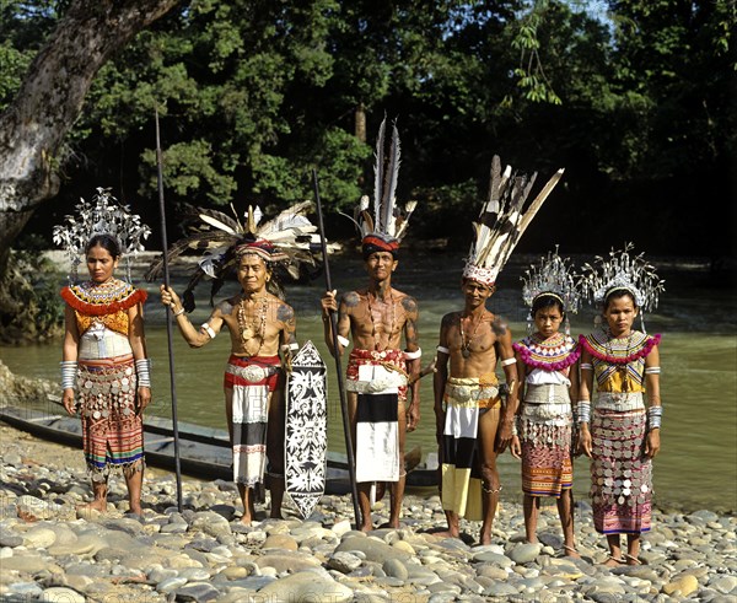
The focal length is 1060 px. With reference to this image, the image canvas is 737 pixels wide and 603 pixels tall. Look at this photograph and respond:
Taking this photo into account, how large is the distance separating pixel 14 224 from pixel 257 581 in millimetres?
6109

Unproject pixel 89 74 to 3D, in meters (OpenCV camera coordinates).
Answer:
(-2.56, -2.08, 9.72)

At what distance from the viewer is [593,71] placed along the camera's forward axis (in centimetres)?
3033

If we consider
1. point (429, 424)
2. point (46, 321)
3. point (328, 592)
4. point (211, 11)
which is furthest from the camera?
point (211, 11)

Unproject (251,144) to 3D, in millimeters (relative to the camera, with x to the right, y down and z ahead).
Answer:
(-3240, -4342, 29344)

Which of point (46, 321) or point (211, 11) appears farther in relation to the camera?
point (211, 11)

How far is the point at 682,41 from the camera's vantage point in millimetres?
27719

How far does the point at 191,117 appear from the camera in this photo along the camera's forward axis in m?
28.3

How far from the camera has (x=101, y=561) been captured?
4969mm

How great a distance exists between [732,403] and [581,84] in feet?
59.8

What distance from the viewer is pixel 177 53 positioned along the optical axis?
27859 mm

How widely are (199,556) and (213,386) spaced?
33.2 ft

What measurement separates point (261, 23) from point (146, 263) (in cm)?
2018

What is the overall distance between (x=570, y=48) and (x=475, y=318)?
22919 mm

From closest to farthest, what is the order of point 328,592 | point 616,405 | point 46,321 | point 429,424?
1. point 328,592
2. point 616,405
3. point 429,424
4. point 46,321

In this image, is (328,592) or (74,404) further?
(74,404)

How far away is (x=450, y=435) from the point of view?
641 centimetres

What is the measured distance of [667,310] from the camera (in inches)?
979

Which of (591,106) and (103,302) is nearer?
(103,302)

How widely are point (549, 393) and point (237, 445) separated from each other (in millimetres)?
1905

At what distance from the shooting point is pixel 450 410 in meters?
6.39

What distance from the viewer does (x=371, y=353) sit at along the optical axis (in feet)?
21.3

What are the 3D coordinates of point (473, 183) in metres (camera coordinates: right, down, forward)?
(3.51, -3.94, 35.50)
